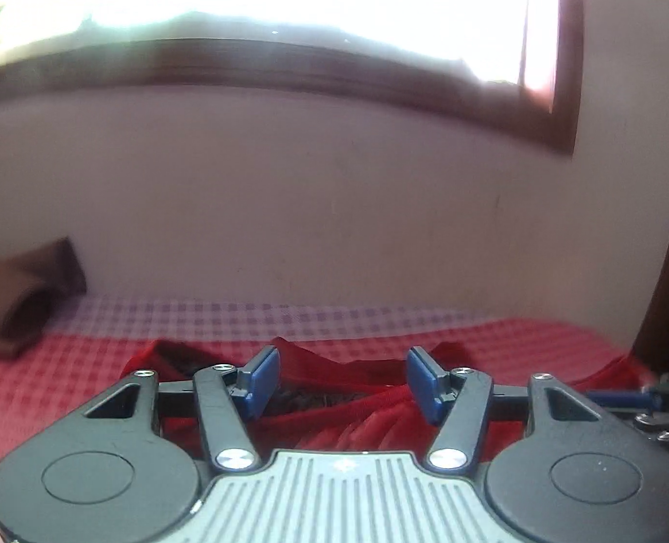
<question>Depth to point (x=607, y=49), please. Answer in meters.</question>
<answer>0.457 m</answer>
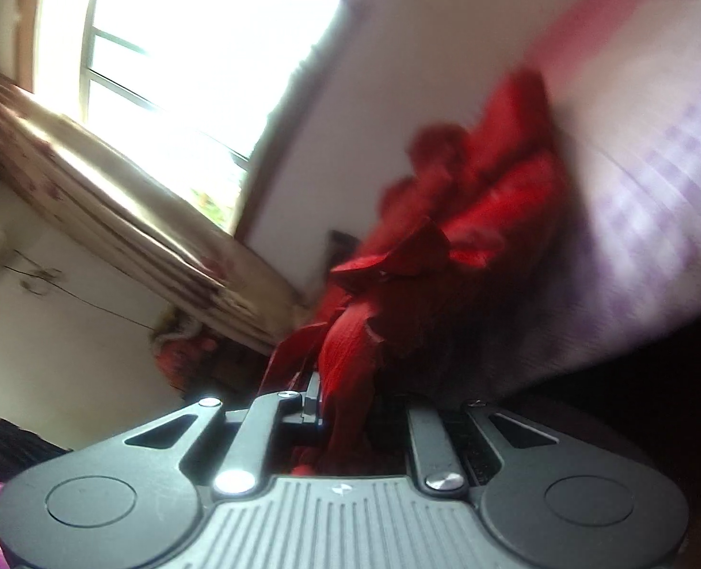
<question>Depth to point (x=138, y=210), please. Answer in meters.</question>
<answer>1.202 m</answer>
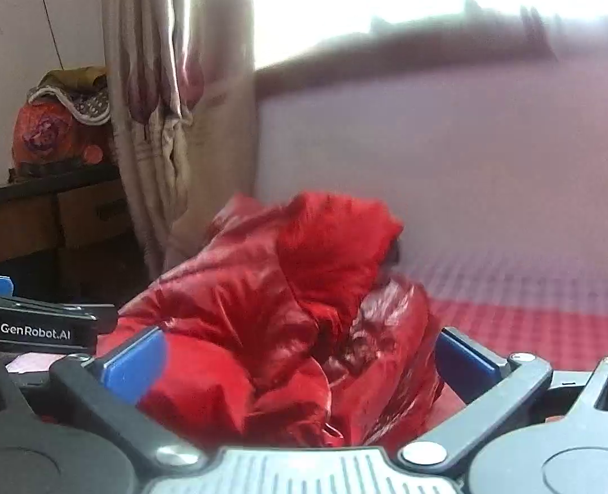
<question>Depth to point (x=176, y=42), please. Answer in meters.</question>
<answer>0.744 m</answer>
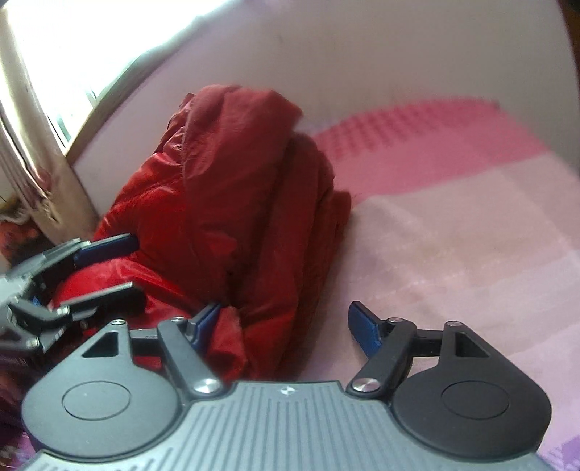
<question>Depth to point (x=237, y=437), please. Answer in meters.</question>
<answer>0.041 m</answer>
